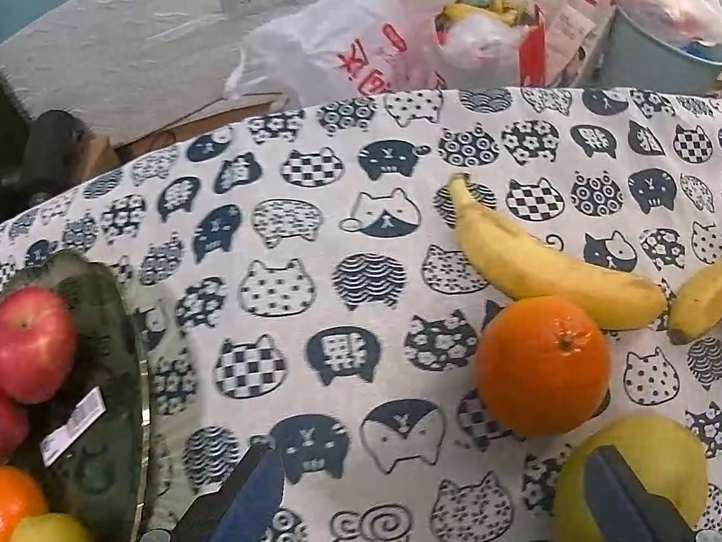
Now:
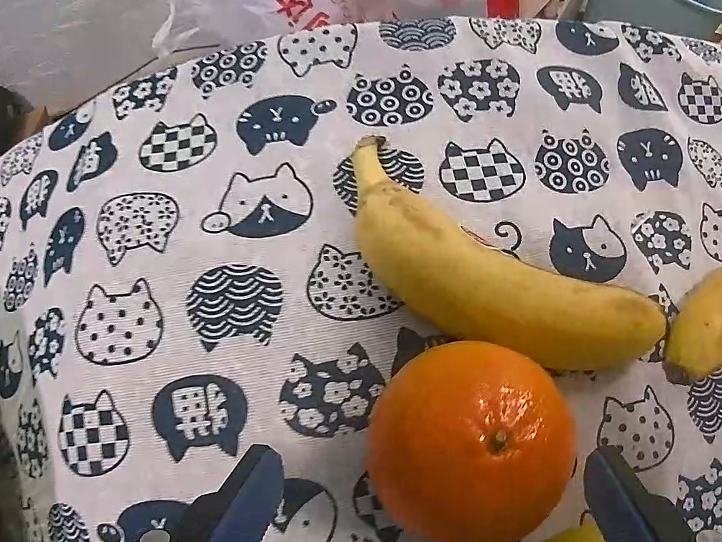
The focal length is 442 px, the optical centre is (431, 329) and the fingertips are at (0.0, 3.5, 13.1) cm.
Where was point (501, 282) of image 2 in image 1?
[557, 265]
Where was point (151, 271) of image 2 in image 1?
[303, 254]
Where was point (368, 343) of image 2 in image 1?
[465, 309]
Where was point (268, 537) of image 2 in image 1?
[393, 443]
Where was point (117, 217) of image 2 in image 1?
[271, 214]
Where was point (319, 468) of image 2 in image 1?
[433, 392]
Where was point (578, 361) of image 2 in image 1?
[608, 322]
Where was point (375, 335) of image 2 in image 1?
[469, 304]
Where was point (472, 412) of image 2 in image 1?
[549, 330]
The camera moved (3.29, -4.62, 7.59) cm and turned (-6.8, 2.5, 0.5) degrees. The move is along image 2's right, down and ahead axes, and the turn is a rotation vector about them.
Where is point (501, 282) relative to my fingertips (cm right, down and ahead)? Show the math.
In image 1: (557, 265)
Lens distortion: small
Corrected for the turn = (557, 265) rotated by (6.8, -2.5, -0.5) degrees = (538, 210)
Parallax in y = 210 - 282 = -72 px
Pixels from centre = 210 - 329 = -119 px
Depth = (focal length * move down - pixels from centre * move ahead) / parallax = (442 * (-4.62) - (-119) * 7.59) / (-72) = (-2042.04 - (-903.21)) / (-72) = -1138.83 / (-72) = 15.8 cm
Right of the camera = (x - centre x) * depth / focal length = (501 - 431) * 15.8 / 442 = 2.5 cm
Down from the camera = (y - centre y) * depth / focal length = (282 - 329) * 15.8 / 442 = -1.7 cm
Offset = (right, down, depth) - fingertips = (2.5, -1.7, 15.8) - (0.0, 3.5, 13.1) = (2.5, -5.2, 2.7) cm
If I closed now, would that point be between the fingertips? no
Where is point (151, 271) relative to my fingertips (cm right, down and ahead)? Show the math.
In image 1: (303, 254)
Lens distortion: too large to triangulate
Estimated depth ~ 15.8 cm
Right of the camera ~ -11.7 cm
Down from the camera ~ -2.5 cm
Offset = (right, down, depth) - fingertips = (-11.7, -2.5, 15.8) - (0.0, 3.5, 13.1) = (-11.7, -6.0, 2.7) cm
If I closed now, would that point be between the fingertips? no
